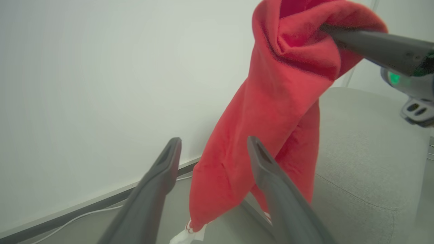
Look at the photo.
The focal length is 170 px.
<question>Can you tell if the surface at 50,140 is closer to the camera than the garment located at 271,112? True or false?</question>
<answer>False.</answer>
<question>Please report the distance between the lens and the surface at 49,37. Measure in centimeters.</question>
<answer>About 34.8 cm.</answer>
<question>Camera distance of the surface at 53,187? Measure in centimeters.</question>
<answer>About 49.0 cm.</answer>
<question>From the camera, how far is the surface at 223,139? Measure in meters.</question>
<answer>About 0.172 m.</answer>
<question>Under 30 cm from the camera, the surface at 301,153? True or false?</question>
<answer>True.</answer>
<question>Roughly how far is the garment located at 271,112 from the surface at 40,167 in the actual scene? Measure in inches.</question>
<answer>About 25.7 in.</answer>
